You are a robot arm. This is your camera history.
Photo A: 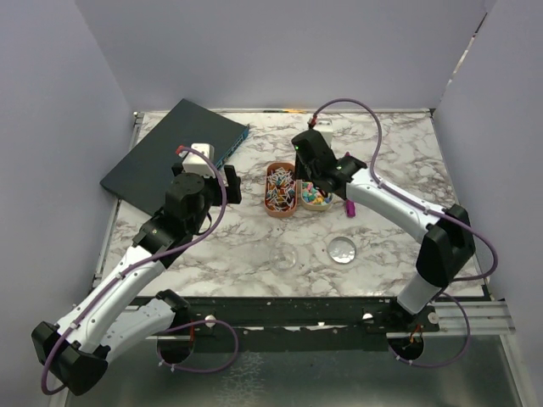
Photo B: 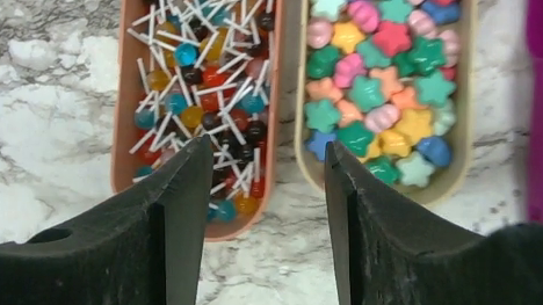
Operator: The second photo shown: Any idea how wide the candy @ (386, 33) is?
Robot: 2.2cm
